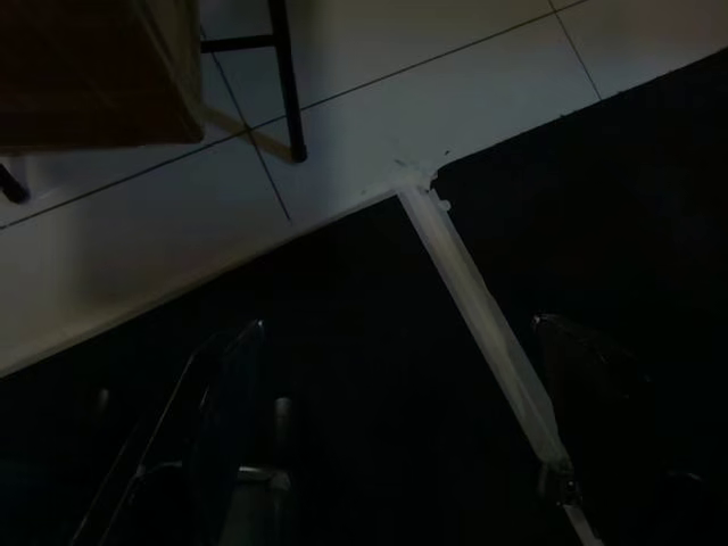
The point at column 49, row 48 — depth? ~18.5 centimeters
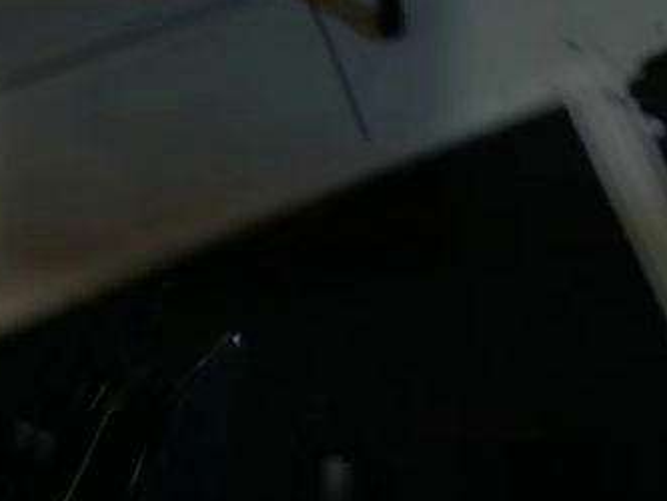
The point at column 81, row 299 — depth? ~72.8 centimeters
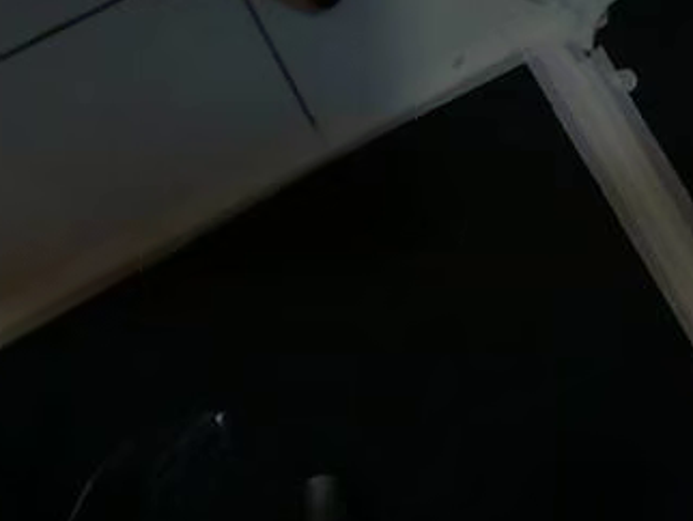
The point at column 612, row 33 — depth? ~71.0 centimeters
